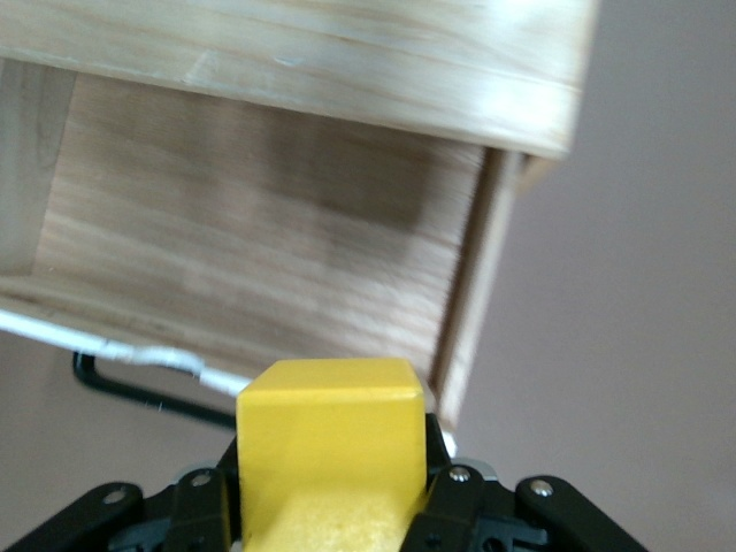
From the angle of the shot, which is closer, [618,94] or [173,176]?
[173,176]

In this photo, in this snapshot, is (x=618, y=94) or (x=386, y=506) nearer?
(x=386, y=506)

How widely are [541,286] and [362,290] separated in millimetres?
187

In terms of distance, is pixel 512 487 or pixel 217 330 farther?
pixel 512 487

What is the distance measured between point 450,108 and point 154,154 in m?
0.216

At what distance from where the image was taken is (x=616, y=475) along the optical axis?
0.396 metres

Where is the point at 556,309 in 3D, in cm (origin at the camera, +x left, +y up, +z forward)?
(-16.9, -2.9, 40.4)

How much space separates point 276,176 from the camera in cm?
30.9

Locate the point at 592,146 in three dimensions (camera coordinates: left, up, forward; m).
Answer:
(-0.188, 0.111, 0.374)

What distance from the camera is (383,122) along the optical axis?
21.8cm

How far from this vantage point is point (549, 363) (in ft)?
1.333

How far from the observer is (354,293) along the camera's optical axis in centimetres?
30.6

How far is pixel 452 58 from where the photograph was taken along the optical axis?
213mm

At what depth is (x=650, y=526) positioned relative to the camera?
390mm

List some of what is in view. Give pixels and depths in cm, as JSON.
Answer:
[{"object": "cube", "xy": [328, 454], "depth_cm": 11.5}]

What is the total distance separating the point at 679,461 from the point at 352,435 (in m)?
0.413

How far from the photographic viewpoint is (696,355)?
0.396 metres
